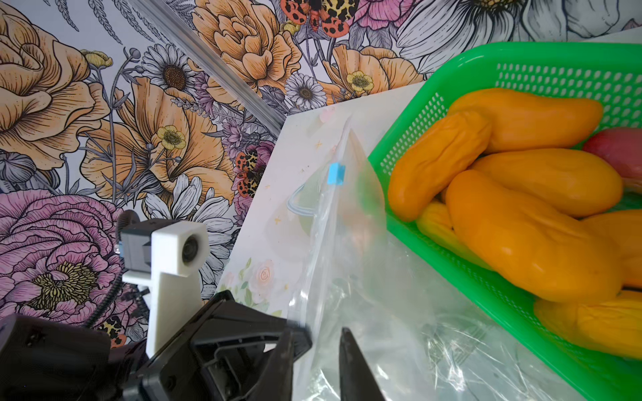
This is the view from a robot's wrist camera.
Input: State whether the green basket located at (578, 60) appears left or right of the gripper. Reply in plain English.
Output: To center on the green basket located at (578, 60), the arm must translate right.
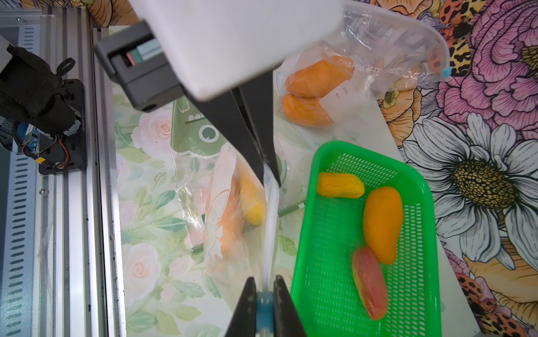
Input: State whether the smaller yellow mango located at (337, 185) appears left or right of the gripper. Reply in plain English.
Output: To center on the smaller yellow mango located at (337, 185), the arm must translate right.
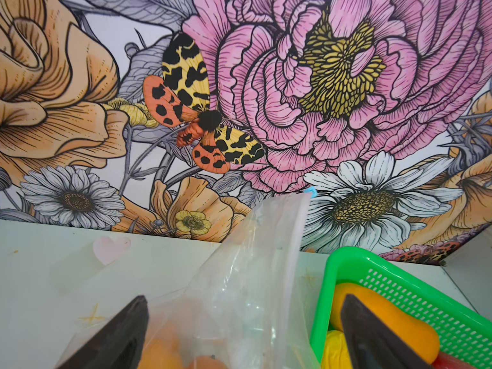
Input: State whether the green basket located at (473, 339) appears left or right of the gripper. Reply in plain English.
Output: To center on the green basket located at (473, 339), the arm must translate right.
